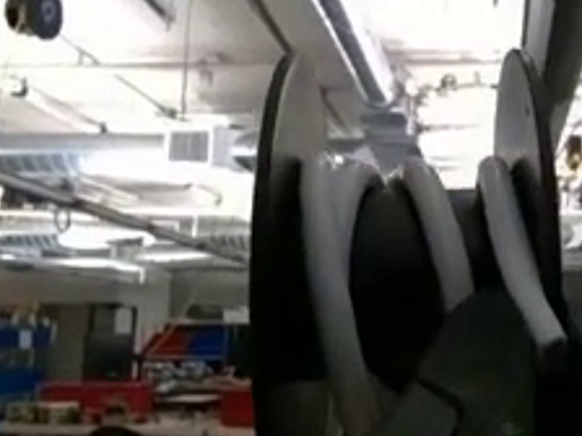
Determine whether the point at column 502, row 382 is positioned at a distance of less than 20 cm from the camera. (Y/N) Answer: Y.
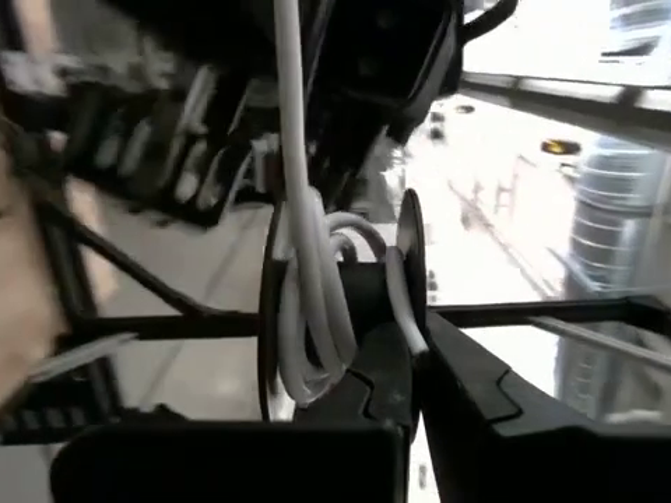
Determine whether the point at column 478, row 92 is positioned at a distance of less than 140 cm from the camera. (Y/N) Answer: N.
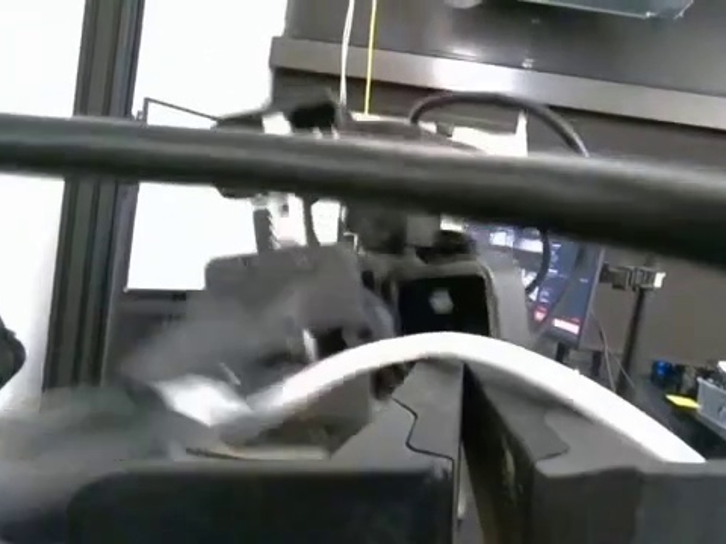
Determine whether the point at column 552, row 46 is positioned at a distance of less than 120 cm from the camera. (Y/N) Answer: N.
